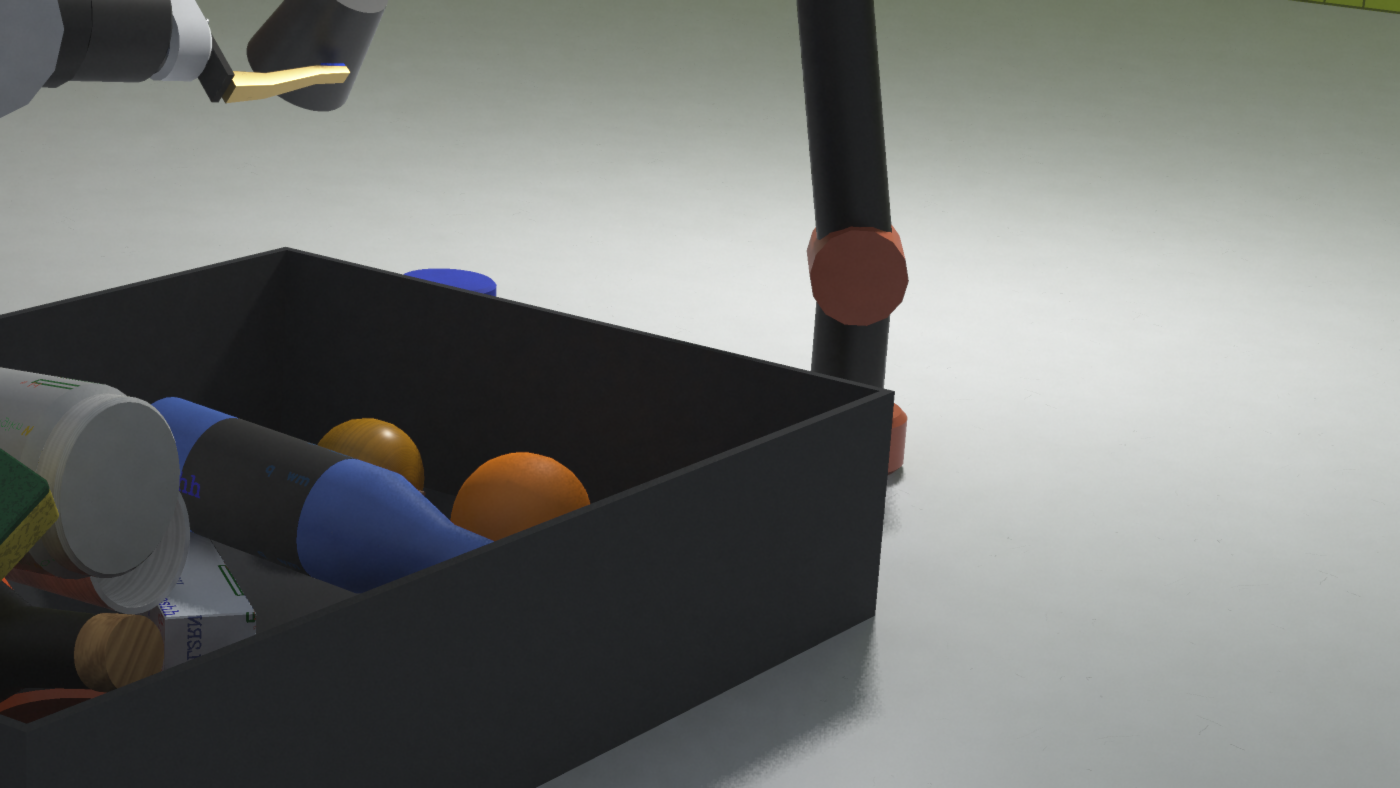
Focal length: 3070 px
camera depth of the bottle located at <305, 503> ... 1.43 m
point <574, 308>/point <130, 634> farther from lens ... Point <574, 308>
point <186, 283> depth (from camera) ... 1.67 m
